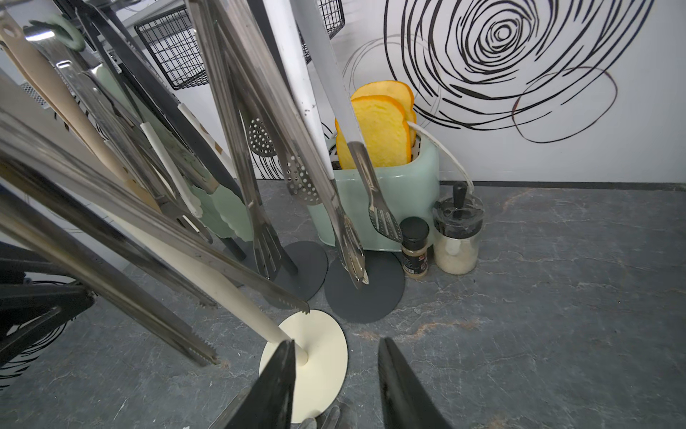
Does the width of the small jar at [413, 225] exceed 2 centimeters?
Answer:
yes
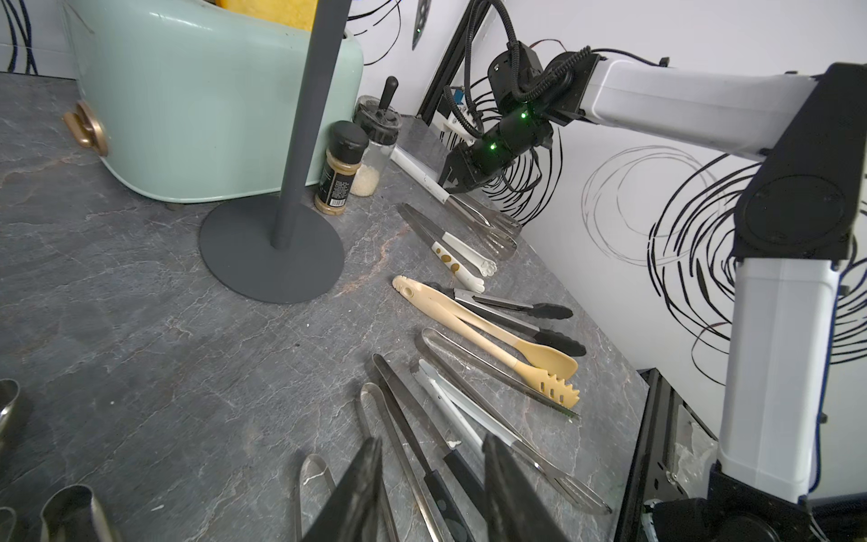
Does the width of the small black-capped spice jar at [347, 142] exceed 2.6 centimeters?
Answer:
yes
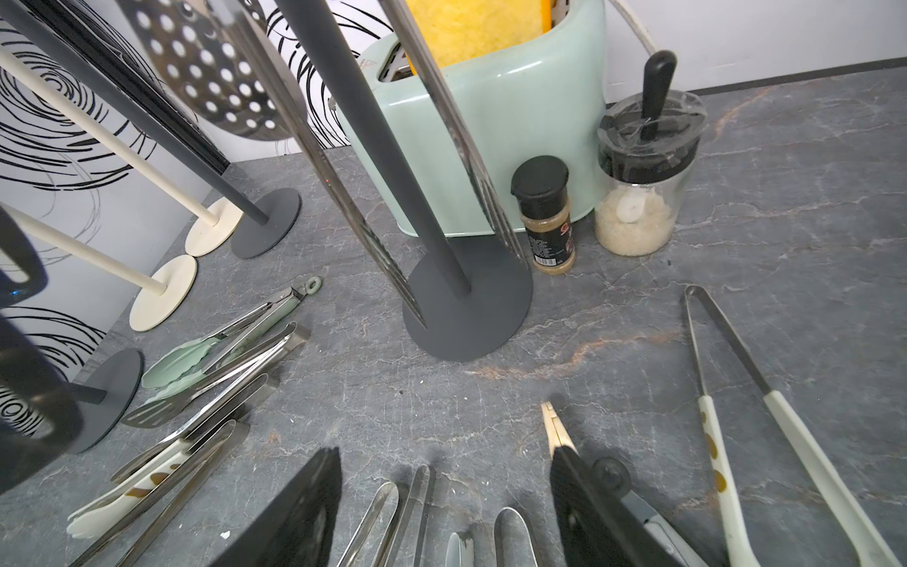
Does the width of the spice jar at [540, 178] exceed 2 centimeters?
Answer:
yes
